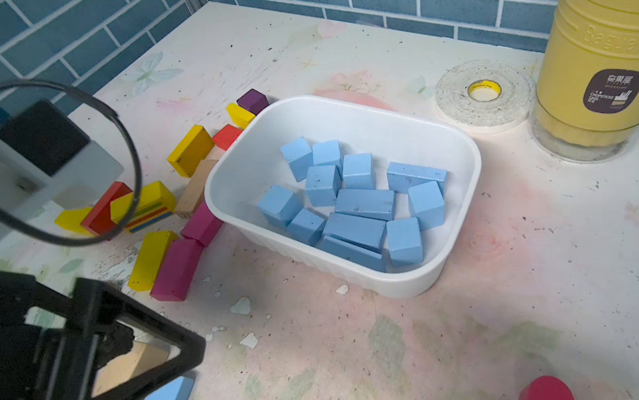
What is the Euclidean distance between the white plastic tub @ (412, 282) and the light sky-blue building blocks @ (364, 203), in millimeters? 120
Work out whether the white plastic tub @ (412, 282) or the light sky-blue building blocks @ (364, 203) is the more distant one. light sky-blue building blocks
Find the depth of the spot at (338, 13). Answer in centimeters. 63.8
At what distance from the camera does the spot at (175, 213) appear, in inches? 17.4
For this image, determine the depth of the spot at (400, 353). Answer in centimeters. 26.5
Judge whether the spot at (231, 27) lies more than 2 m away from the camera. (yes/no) no
